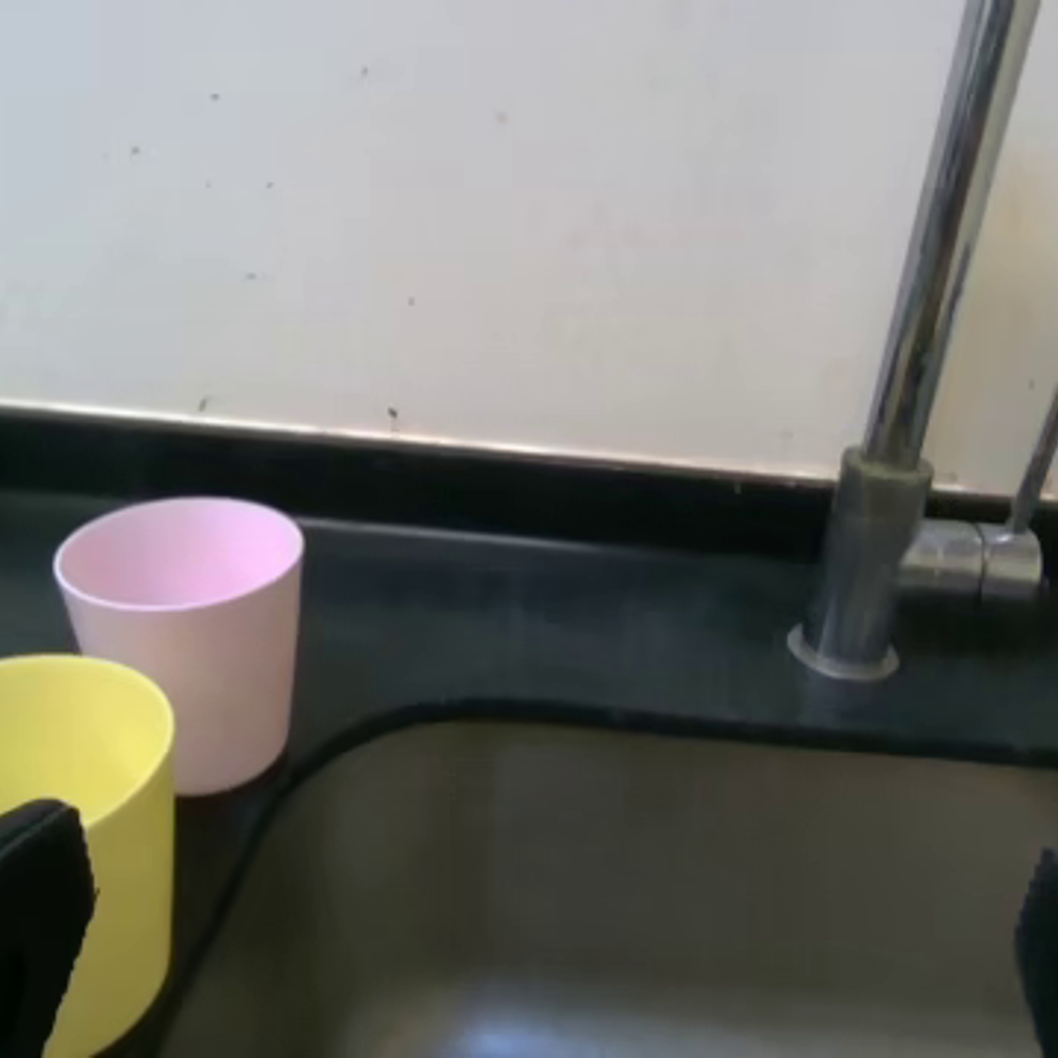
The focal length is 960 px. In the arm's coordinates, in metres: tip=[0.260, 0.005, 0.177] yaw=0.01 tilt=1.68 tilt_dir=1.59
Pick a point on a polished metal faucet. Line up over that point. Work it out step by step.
Polished metal faucet: pixel (944, 295)
Going straight down, the gripper lands: below the image
Offset right in the image ~ 0.118 m
Offset up in the image ~ 0.275 m
Image right, in the arm's axes = (cos(yaw), sin(yaw)) = (cos(0.01), sin(0.01)) = (1.000, 0.010)
Image up, in the arm's axes = (-sin(yaw), cos(yaw)) = (-0.010, 1.000)
Move = offset right * image right + offset up * image up = 0.118 * (1.000, 0.010) + 0.275 * (-0.010, 1.000) = (0.115, 0.276) m
Goal = tip + move = (0.260, 0.005) + (0.115, 0.276) = (0.375, 0.281) m
Length of the move = sqrt(0.115**2 + 0.276**2) = 0.299 m
Lined up already (within 0.02 m)? 0.299 >= 0.02, so no
